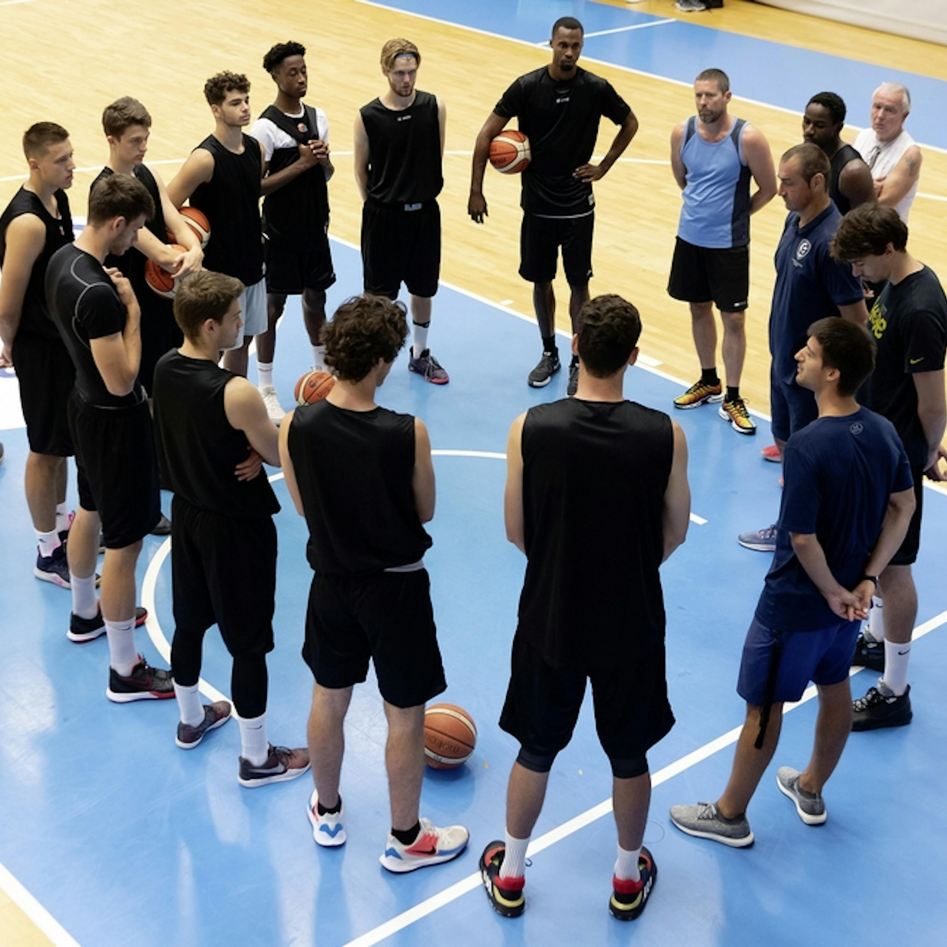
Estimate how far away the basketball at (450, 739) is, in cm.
576.6
